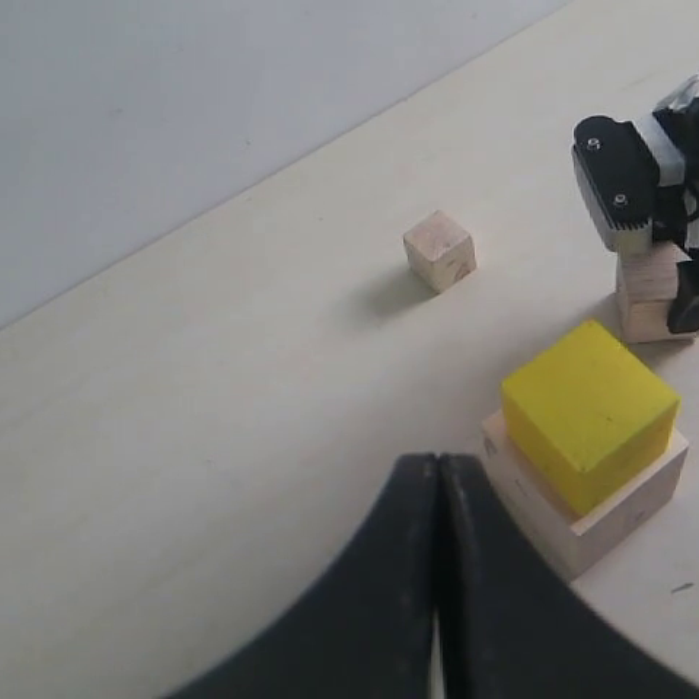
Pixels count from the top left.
nearer the camera? the small wood cube @ (x=648, y=277) or the bright yellow cube @ (x=590, y=414)
Tell me briefly.
Should be the bright yellow cube.

From the bright yellow cube @ (x=590, y=414), how far is the small wooden cube @ (x=437, y=246)? Roughly is fine. Tell me briefly.
That's roughly 24 centimetres.

Width across the bright yellow cube @ (x=590, y=414), please. Roughly is fine. Tell me briefly.
About 7 centimetres.

Looking at this photo, what's the depth of the small wooden cube @ (x=437, y=246)? Roughly is fine. Tell me briefly.
53 centimetres or so.

